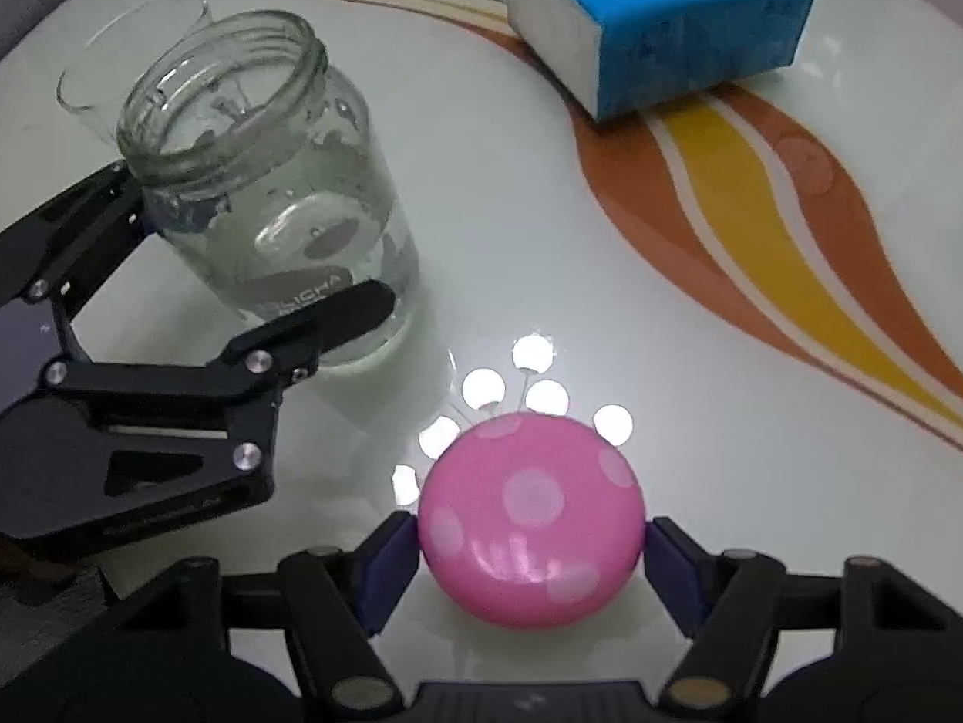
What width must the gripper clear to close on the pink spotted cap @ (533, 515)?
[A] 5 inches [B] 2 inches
[B]
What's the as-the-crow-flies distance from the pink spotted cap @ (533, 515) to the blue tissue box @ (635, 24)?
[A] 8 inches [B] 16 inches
[A]
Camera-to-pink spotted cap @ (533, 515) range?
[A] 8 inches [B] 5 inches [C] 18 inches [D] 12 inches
[B]
